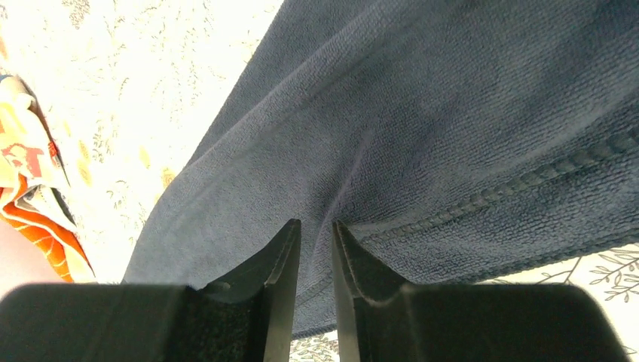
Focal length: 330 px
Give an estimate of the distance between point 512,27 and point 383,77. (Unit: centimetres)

about 5 cm

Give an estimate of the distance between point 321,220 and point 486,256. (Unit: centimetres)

about 8 cm

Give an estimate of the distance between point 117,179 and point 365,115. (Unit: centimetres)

about 30 cm

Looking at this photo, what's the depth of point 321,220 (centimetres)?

about 18 cm

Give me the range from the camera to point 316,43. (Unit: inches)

about 6 in

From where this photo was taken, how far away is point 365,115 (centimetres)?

about 14 cm

